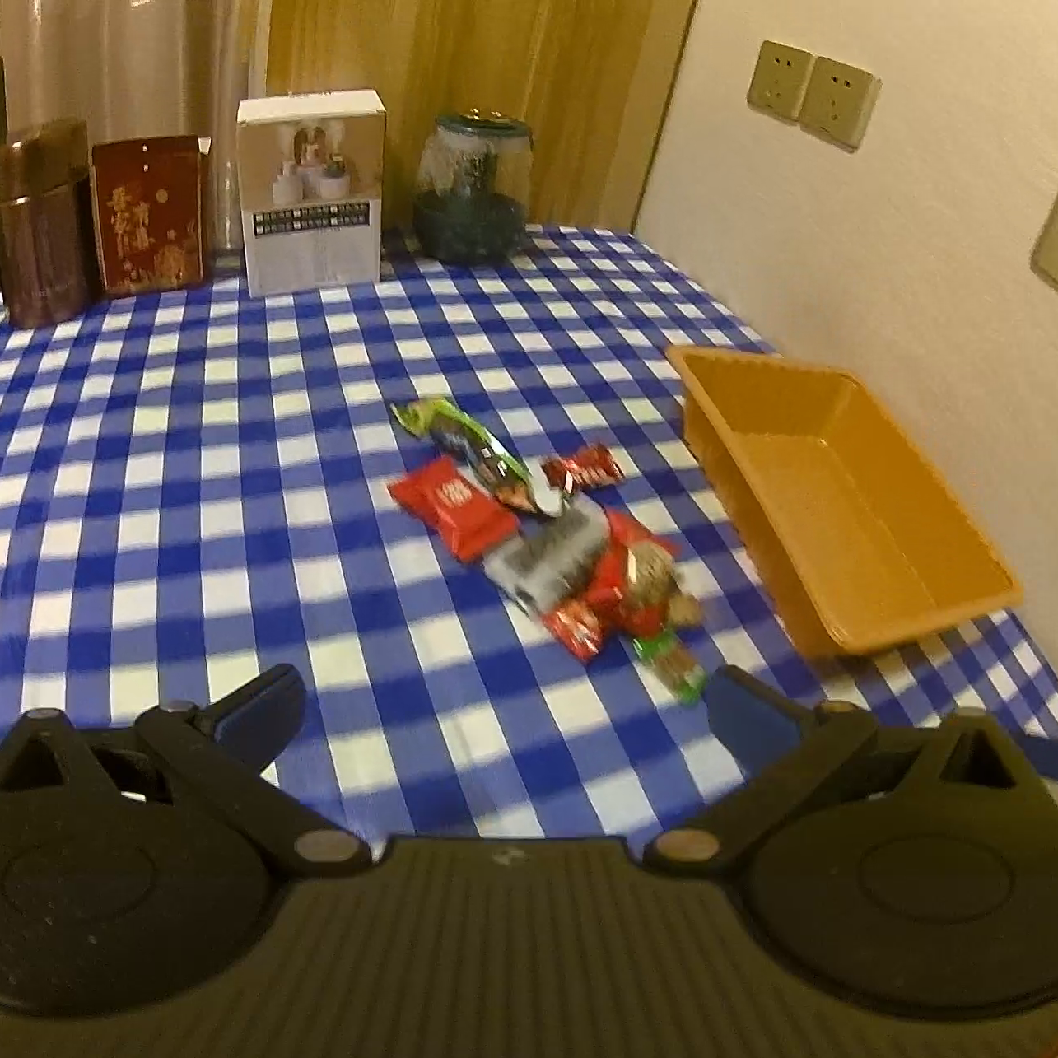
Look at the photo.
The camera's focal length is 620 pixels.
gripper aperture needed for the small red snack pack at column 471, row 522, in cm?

Approximately 3.5 centimeters

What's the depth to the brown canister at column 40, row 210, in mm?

Approximately 384 millimeters

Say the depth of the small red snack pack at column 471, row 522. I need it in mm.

Approximately 356 millimeters

